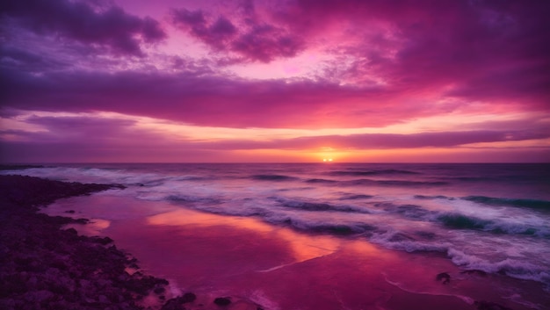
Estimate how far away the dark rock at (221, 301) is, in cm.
696.9
